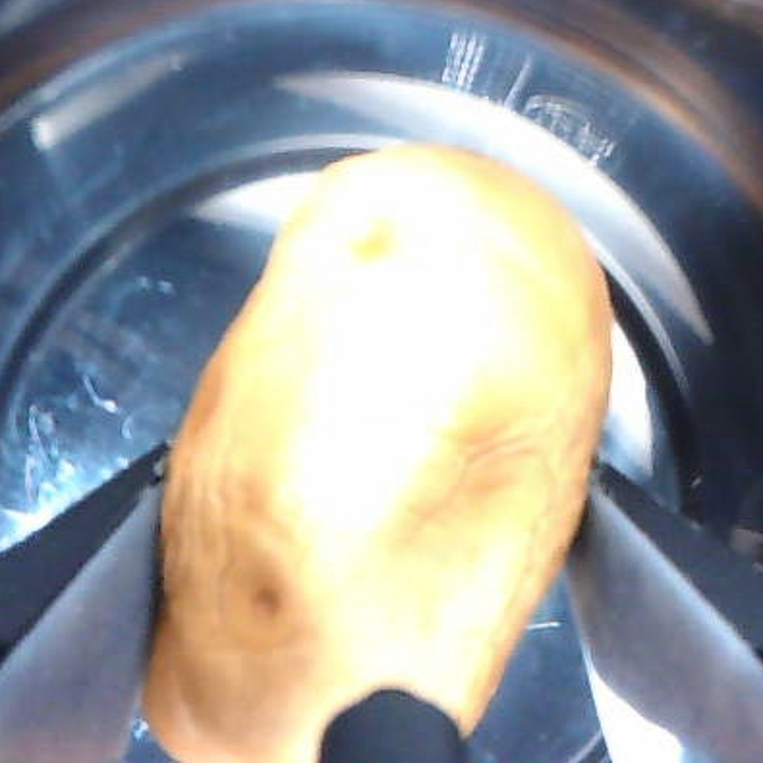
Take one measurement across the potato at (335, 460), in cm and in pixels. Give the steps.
Real size ≈ 4.9 cm
Edge pixels: (193, 399), (562, 558)
Size in the image = √((562 − 193)² + (558 − 399)²) = 402 px
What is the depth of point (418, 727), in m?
0.08
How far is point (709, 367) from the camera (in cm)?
15.5
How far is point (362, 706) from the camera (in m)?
0.08
